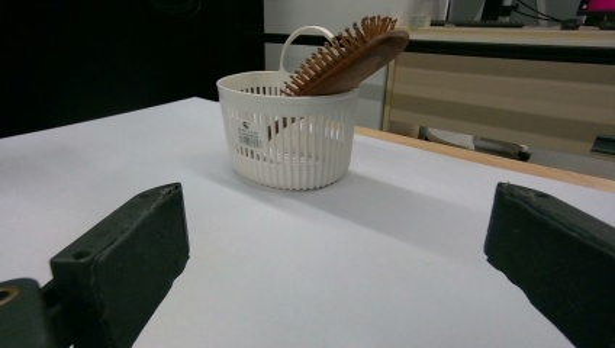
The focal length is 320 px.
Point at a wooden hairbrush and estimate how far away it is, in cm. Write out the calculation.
Location: (356, 54)
Endpoints: (300, 95), (395, 23)
Span in the image = √((395 - 300)² + (95 - 23)²) = 119 px
True span ≈ 10.2 cm
Distance = focal length × true span / span in the image = 320 × 10.2 / 119 = 27.4 cm
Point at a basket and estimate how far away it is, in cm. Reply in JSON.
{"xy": [289, 132], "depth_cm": 29.9}
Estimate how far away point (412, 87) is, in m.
1.438
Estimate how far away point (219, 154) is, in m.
0.422
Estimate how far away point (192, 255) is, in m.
0.243
